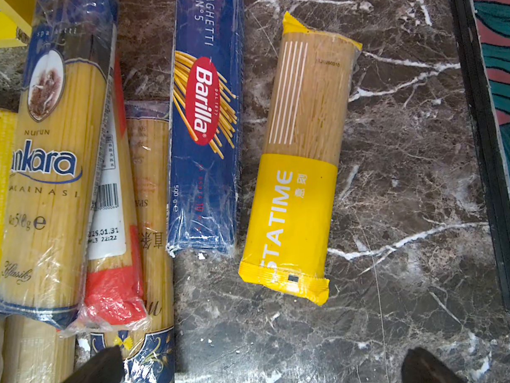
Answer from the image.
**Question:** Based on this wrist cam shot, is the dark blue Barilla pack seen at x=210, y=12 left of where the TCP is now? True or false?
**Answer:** true

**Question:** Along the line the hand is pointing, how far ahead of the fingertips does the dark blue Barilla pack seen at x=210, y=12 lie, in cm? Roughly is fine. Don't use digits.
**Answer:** twenty-seven centimetres

